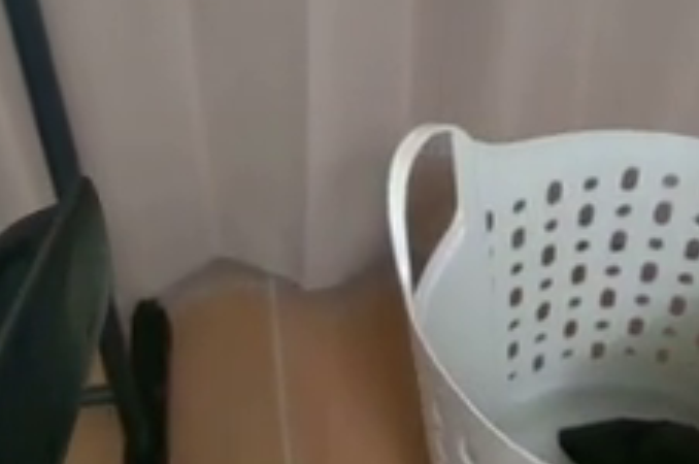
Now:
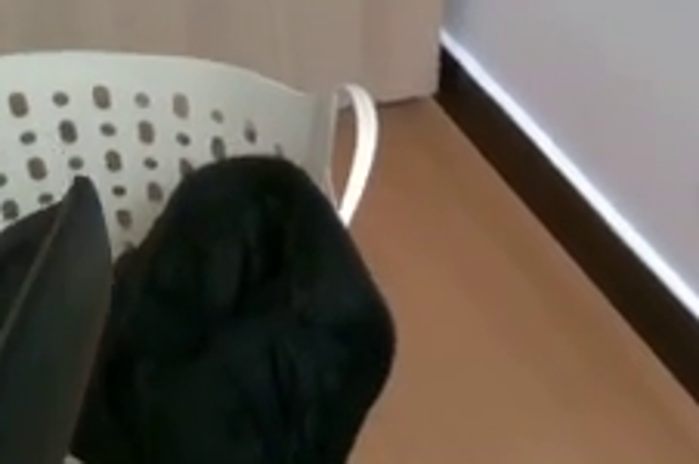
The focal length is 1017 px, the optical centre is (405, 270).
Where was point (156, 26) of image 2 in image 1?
out of view
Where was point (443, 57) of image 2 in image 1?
out of view
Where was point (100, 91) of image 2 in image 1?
out of view
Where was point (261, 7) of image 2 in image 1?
out of view
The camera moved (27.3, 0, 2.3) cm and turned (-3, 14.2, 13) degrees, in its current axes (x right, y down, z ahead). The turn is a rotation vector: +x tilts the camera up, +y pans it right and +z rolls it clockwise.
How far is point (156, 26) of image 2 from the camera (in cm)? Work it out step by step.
In image 1: out of view, so can't triangulate
Depth by eye ≈ 108.1 cm
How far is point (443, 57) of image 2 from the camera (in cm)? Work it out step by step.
In image 1: out of view, so can't triangulate
Depth by eye ≈ 127.9 cm
